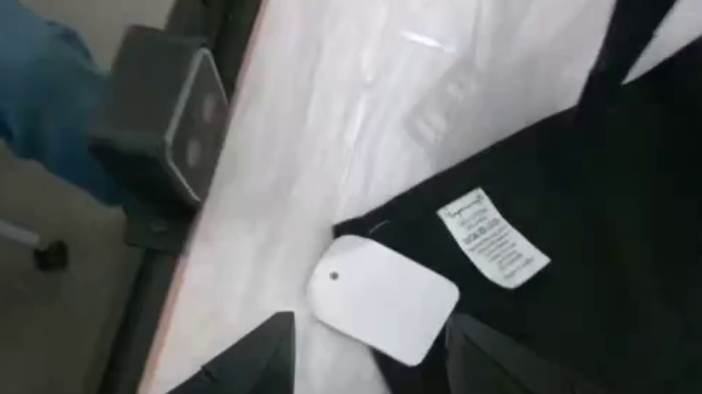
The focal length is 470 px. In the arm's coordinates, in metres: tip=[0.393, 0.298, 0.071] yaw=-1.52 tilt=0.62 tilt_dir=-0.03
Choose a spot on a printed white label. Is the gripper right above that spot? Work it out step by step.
Printed white label: pixel (495, 237)
Where the gripper would land: (348, 345)
Error right in the image ≈ 0.063 m
Error up in the image ≈ 0.046 m
Image right, in the arm's axes = (cos(yaw), sin(yaw)) = (cos(-1.52), sin(-1.52)) = (0.051, -0.999)
Image up, in the arm's axes = (-sin(yaw), cos(yaw)) = (0.999, 0.051)
Move = error right * image right + error up * image up = 0.063 * (0.051, -0.999) + 0.046 * (0.999, 0.051) = (0.049, -0.061) m
New position = tip + move = (0.393, 0.298) + (0.049, -0.061) = (0.442, 0.237) m
Distance to move = sqrt(0.049^2 + (-0.061)^2) = 0.078 m
Lined up (within 0.02 m)? 0.078 >= 0.02, so no
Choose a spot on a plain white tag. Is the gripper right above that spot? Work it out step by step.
Plain white tag: pixel (380, 296)
Where the gripper would land: (348, 345)
Error right in the image ≈ 0.013 m
Error up in the image ≈ 0.019 m
Image right, in the arm's axes = (cos(yaw), sin(yaw)) = (cos(-1.52), sin(-1.52)) = (0.051, -0.999)
Image up, in the arm's axes = (-sin(yaw), cos(yaw)) = (0.999, 0.051)
Move = error right * image right + error up * image up = 0.013 * (0.051, -0.999) + 0.019 * (0.999, 0.051) = (0.020, -0.012) m
New position = tip + move = (0.393, 0.298) + (0.020, -0.012) = (0.413, 0.286) m
Distance to move = sqrt(0.020^2 + (-0.012)^2) = 0.023 m
Lined up (within 0.02 m)? 0.023 >= 0.02, so no
